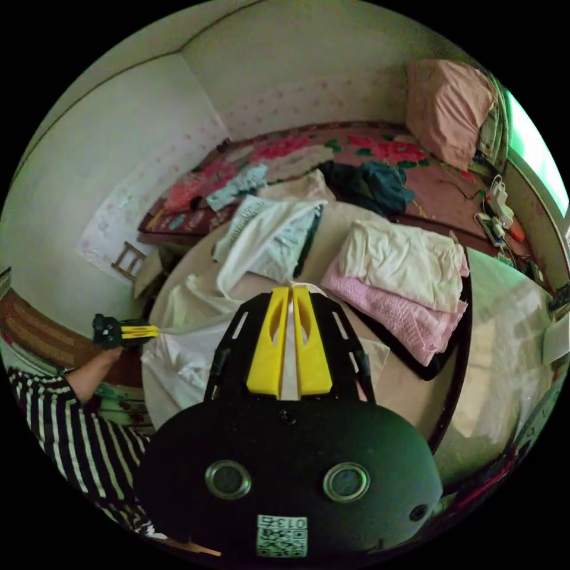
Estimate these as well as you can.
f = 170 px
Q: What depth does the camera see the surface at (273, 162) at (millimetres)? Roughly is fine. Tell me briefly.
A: About 938 mm from the camera.
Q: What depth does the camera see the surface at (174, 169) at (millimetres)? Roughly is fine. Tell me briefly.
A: About 1345 mm from the camera.
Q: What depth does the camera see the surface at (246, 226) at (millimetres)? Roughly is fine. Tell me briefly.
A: About 434 mm from the camera.
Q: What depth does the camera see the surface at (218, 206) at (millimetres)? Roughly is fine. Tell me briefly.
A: About 806 mm from the camera.
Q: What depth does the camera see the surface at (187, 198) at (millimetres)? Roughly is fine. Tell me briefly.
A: About 1039 mm from the camera.
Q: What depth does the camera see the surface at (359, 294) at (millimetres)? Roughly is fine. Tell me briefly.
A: About 294 mm from the camera.
